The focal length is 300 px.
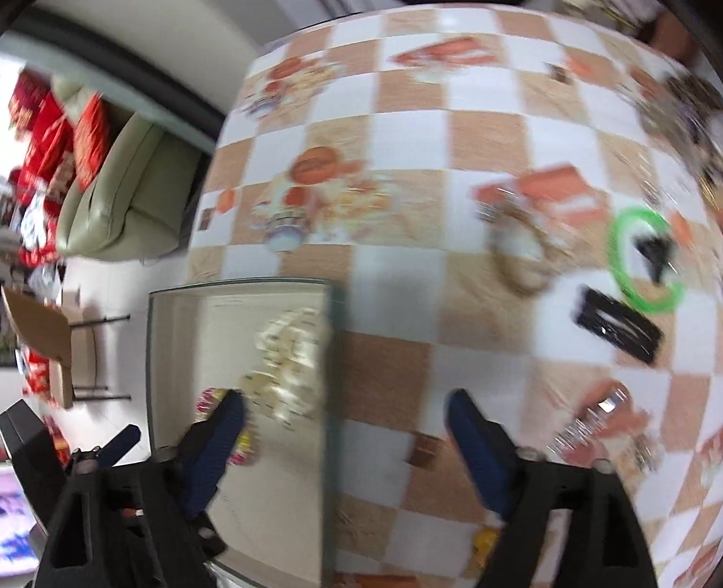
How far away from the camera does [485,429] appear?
0.266ft

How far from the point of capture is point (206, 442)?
7.1 centimetres

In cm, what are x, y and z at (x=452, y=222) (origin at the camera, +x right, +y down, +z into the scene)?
(6.4, -5.0, 19.9)

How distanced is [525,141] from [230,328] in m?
0.29

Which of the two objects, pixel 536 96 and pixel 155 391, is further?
pixel 155 391

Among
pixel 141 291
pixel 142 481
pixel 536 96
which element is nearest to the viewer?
pixel 142 481

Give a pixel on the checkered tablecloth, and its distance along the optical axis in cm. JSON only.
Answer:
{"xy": [402, 146], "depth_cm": 22.0}

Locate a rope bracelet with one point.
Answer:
[517,257]

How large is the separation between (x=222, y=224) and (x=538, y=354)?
0.985ft

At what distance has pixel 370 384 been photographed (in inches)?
7.94

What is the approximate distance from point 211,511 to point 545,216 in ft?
1.36

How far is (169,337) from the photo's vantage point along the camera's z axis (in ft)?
0.89

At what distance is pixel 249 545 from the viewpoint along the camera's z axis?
208 mm

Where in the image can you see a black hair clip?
[619, 324]

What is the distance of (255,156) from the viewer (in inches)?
10.76

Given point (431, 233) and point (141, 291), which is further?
point (141, 291)

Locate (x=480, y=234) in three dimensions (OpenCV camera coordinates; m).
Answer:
(0.082, -0.042, 0.191)

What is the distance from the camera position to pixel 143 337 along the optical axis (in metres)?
1.17

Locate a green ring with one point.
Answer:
[643, 261]

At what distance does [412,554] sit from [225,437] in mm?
199

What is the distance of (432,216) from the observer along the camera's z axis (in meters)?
0.20
